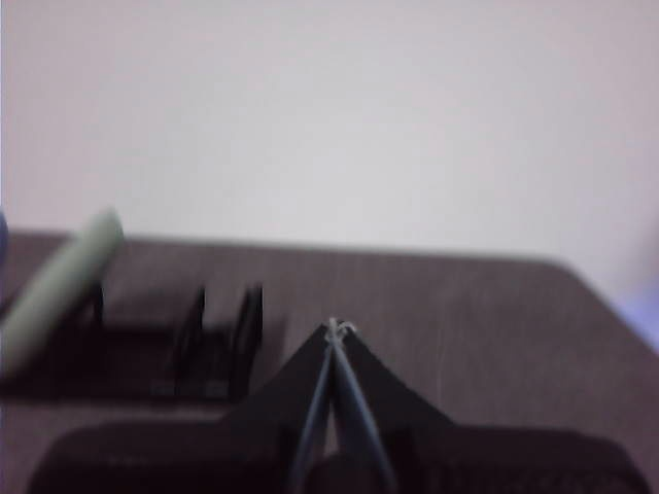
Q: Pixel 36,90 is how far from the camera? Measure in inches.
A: 28.7 inches
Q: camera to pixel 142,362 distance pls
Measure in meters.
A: 0.504 meters
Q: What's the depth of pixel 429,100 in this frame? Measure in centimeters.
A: 72.5 centimeters
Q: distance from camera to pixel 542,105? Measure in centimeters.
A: 72.2 centimeters
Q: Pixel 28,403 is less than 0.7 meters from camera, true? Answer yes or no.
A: Yes
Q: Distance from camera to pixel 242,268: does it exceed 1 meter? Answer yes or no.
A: No
